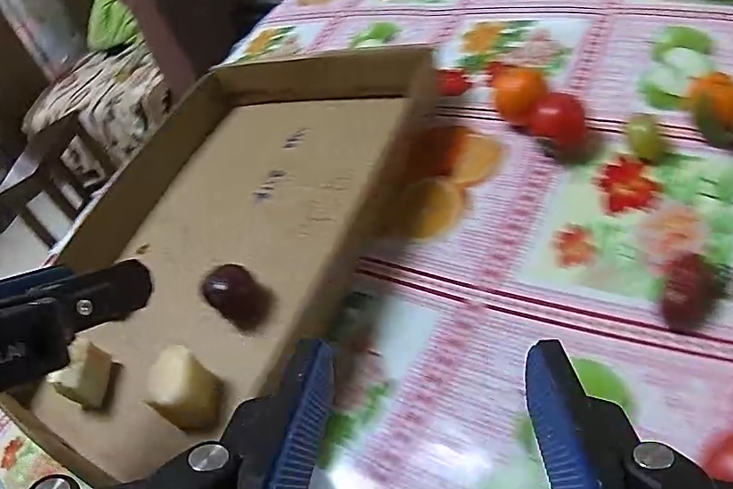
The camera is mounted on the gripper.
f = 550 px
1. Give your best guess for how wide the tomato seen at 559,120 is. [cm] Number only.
3.2
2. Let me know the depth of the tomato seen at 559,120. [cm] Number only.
26.8
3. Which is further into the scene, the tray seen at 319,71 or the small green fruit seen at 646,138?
tray
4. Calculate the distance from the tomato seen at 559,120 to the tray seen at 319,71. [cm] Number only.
18.5
